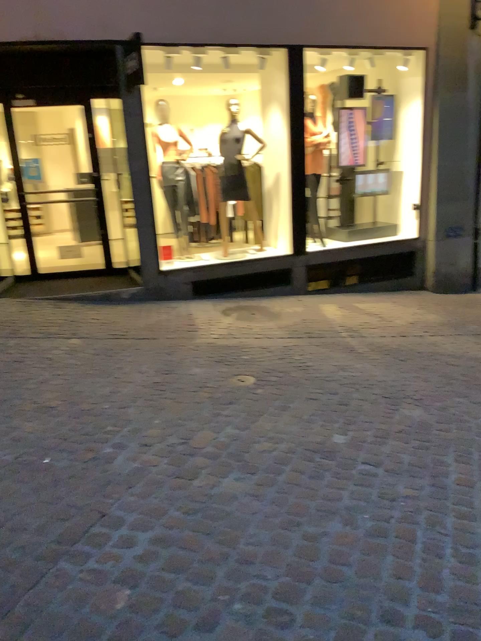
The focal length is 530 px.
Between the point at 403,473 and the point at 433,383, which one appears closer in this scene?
the point at 403,473

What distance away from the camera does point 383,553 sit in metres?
1.92

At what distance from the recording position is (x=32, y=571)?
182cm

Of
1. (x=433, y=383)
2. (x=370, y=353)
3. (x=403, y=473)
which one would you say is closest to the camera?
(x=403, y=473)

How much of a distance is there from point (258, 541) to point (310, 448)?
0.82 metres

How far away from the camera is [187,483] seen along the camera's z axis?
2359mm

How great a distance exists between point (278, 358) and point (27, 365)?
6.29 feet

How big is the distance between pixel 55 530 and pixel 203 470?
0.70 metres

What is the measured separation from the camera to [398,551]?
1937mm

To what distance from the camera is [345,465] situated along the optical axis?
2.55 metres

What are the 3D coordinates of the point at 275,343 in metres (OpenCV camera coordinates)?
(0.32, 0.26, 4.74)

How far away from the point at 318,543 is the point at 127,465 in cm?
98

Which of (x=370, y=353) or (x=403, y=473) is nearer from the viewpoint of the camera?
(x=403, y=473)

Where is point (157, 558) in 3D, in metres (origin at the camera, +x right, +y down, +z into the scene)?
(-0.29, 0.86, 1.87)

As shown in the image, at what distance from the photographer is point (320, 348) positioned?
15.2ft

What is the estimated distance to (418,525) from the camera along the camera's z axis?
6.83ft

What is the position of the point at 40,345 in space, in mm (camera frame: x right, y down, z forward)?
(-1665, 268, 4434)

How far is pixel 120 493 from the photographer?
2.27 metres

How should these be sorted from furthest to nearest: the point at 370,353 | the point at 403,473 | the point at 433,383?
the point at 370,353 → the point at 433,383 → the point at 403,473

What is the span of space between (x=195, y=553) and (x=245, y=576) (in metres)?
0.21

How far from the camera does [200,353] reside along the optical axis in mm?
4371

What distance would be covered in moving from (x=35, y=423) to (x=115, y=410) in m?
0.44
